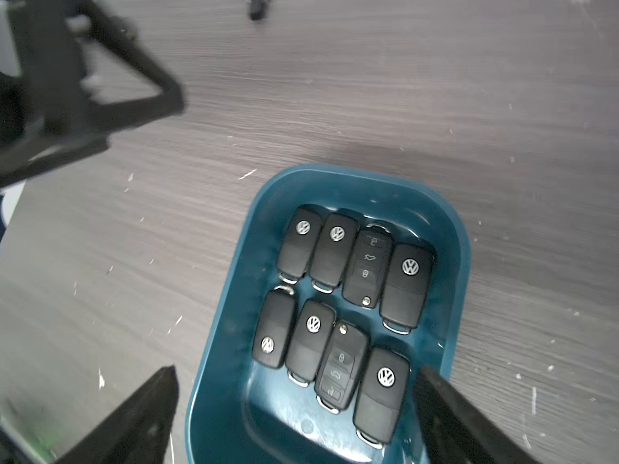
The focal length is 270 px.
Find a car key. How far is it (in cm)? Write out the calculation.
Pixel: (340, 366)
Endpoints: (322, 362), (359, 374)
Size in pixels = √((359 − 322)² + (374 − 362)²) = 39 px
Physical size ≈ 3.1 cm
Depth = focal length × physical size ÷ size in pixels = 270 × 3.1 ÷ 39 = 21.5 cm
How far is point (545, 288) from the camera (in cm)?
20.4
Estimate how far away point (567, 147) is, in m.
0.217
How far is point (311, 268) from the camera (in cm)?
24.8
